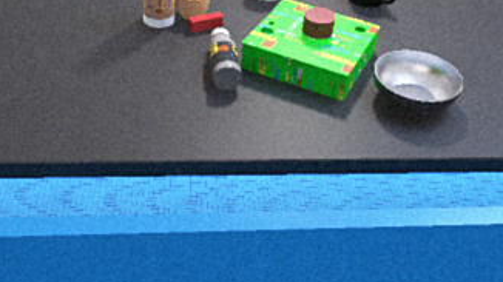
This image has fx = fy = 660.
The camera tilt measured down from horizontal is 40°.
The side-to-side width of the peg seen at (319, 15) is 5.1 cm.
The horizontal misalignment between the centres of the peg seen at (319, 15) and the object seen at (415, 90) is 18.0 cm.
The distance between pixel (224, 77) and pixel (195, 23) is 16.9 cm.
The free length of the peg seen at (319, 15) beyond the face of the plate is 3.0 cm.
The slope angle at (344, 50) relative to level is 0°.
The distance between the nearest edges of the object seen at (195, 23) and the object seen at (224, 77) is 5.1 cm.
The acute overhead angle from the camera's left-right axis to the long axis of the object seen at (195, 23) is 28°.
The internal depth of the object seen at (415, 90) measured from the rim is 4.2 cm.
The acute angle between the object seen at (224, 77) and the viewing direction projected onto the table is 11°.
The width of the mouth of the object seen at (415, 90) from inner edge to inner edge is 13.2 cm.
